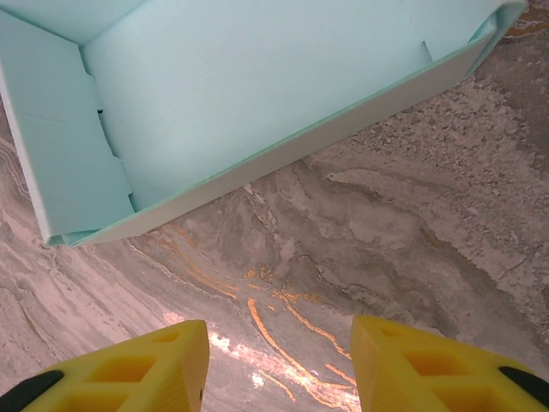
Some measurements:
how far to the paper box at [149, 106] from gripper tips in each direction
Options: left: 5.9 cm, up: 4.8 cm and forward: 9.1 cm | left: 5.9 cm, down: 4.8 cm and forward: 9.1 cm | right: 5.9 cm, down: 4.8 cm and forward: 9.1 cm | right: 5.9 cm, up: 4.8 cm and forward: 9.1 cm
left: 5.9 cm, up: 4.8 cm and forward: 9.1 cm
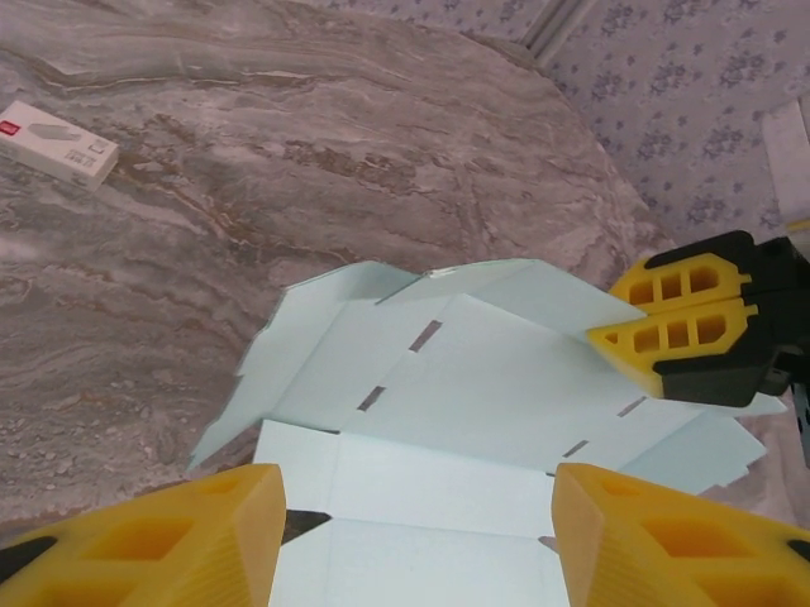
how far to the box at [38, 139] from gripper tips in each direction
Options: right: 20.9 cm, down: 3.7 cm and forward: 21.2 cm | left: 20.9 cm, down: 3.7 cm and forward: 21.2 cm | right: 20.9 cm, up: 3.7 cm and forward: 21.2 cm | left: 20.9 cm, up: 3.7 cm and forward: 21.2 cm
left: 20.9 cm, up: 3.7 cm and forward: 21.2 cm
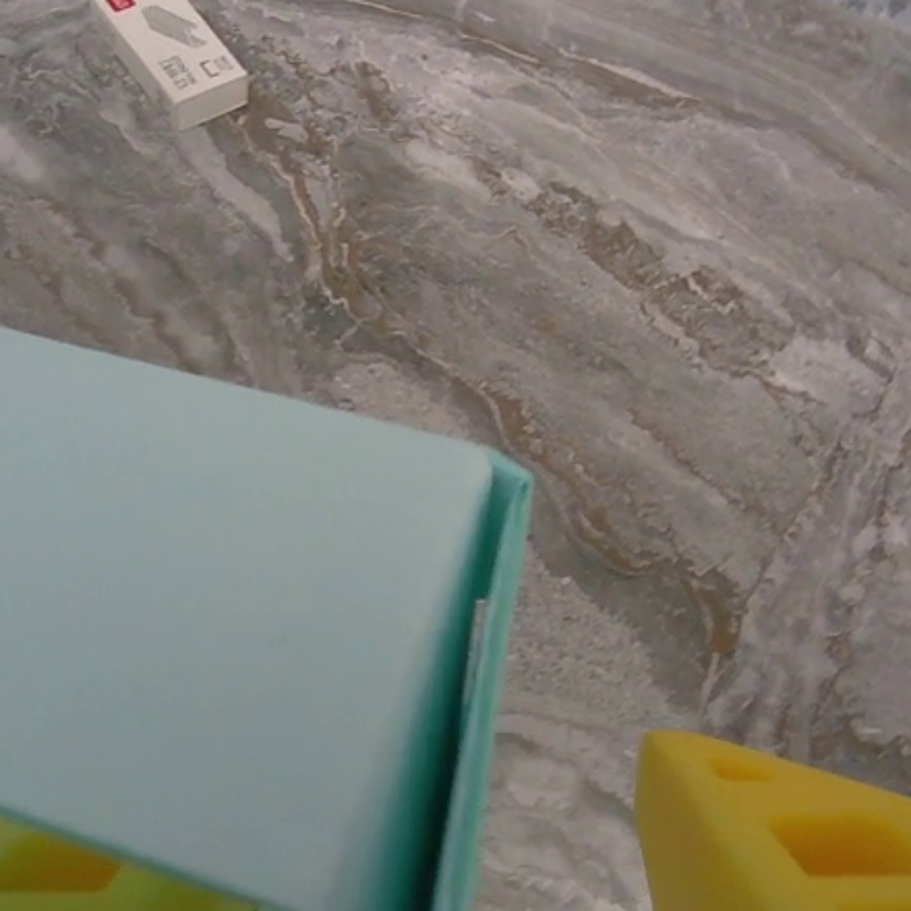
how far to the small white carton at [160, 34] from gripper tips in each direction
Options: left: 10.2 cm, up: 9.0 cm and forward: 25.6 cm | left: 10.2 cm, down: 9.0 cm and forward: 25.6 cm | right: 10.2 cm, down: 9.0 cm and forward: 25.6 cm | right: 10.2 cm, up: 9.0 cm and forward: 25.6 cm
left: 10.2 cm, up: 9.0 cm and forward: 25.6 cm
